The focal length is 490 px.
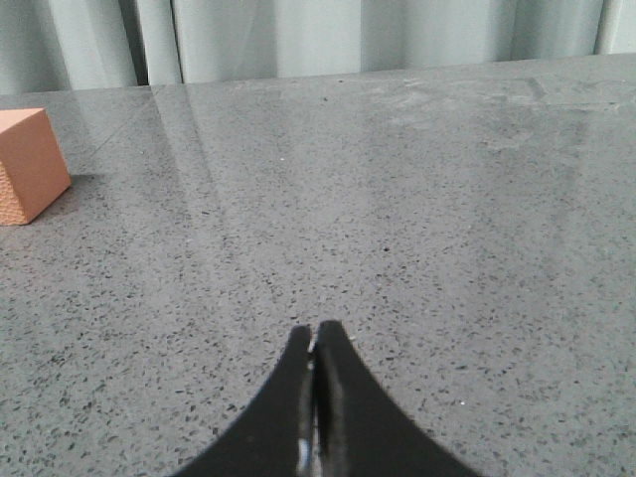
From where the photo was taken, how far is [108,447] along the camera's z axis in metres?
0.176

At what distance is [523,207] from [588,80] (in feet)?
1.015

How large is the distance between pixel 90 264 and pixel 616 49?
64.8 cm

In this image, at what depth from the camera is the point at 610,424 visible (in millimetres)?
170

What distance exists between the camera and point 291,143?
42.8 cm

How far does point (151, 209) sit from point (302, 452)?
29.4 centimetres

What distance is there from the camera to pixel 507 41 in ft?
2.077

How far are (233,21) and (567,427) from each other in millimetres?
572

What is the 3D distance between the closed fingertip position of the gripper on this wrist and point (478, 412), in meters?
0.090

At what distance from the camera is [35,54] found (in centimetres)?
64.7

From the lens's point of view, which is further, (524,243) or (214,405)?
(524,243)

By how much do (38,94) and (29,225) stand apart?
15.08 inches

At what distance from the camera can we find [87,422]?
18.6 cm

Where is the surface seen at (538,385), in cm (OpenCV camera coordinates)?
(8.5, 6.0, 18.7)

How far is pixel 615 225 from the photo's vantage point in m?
0.280

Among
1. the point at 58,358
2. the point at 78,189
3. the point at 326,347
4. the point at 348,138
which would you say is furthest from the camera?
the point at 348,138

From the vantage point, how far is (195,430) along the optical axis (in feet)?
0.587

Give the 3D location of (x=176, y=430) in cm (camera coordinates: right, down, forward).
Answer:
(-5.0, 7.4, 17.9)

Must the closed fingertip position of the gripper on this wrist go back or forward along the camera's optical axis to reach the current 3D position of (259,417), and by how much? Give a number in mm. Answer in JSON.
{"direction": "back", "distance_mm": 42}

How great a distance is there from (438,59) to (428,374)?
531mm

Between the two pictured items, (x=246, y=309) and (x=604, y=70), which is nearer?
(x=246, y=309)

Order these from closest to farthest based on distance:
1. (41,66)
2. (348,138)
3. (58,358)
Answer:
1. (58,358)
2. (348,138)
3. (41,66)

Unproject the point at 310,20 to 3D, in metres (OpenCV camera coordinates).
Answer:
(-0.005, -0.254, 0.606)

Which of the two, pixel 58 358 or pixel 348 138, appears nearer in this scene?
pixel 58 358

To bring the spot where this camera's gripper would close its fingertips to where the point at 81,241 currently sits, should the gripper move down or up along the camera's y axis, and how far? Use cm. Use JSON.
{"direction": "up", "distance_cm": 2.3}

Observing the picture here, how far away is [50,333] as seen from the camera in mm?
231

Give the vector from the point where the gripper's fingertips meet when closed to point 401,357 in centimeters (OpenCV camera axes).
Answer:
(3.3, 2.2, 8.7)
